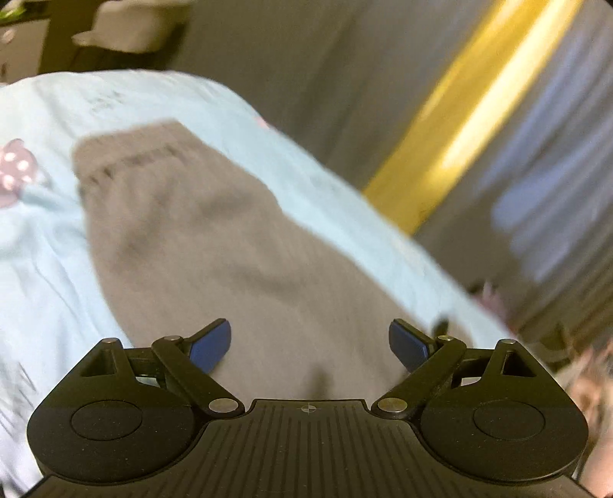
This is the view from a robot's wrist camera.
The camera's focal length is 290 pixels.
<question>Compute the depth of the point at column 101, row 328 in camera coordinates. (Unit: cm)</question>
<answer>14.9</answer>
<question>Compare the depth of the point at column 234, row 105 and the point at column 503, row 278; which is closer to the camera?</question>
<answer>point at column 234, row 105</answer>
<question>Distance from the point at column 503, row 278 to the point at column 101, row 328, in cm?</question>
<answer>155.9</answer>
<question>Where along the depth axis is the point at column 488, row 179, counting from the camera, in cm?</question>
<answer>98.3</answer>
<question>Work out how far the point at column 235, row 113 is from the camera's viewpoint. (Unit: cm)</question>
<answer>50.3</answer>
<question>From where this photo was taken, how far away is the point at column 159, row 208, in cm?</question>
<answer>20.8</answer>
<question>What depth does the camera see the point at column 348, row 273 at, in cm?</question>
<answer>29.3</answer>
